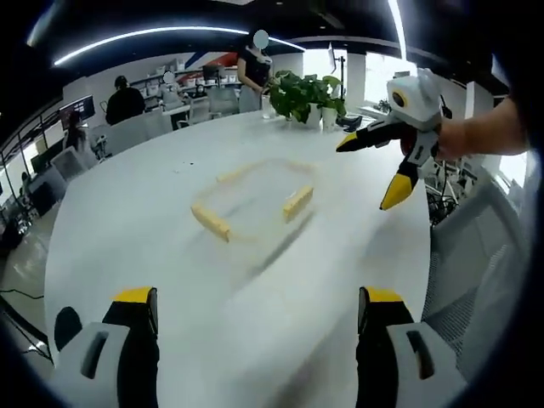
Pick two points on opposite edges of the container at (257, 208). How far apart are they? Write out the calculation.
True size ≈ 13.8 cm
Opposite edges: (223, 175), (291, 243)
Size in pixels = √((291 − 223)² + (243 − 175)²) = 96 px
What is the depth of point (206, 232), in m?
0.264
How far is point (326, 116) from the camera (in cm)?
73.0
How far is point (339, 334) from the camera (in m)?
0.141
